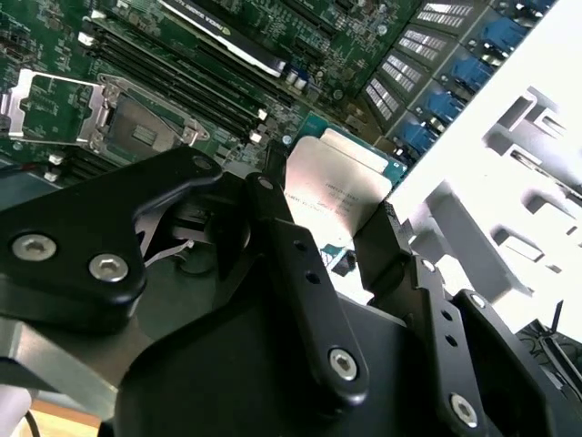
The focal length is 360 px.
Question: what is distance of the cpu at (335,185) to the camera
(Unit: m)
Answer: 0.144 m

Question: quick check: the point at (260,305) or the point at (343,117) closer to cam?
Answer: The point at (260,305)

Question: Not the pixel distance, the real one: how far is the point at (146,127) from the point at (303,343) (m)?
Answer: 0.305 m

Question: Next: the point at (146,127) or the point at (384,217), which is closer to the camera?
Answer: The point at (384,217)

